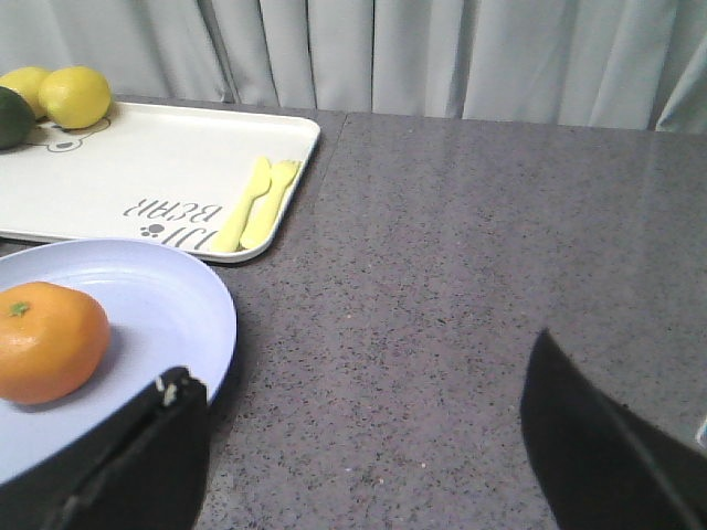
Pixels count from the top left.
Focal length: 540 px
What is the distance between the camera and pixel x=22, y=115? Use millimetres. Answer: 574 mm
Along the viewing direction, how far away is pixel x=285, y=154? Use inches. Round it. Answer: 23 in
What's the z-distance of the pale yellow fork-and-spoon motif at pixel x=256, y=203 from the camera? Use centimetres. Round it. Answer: 50 cm
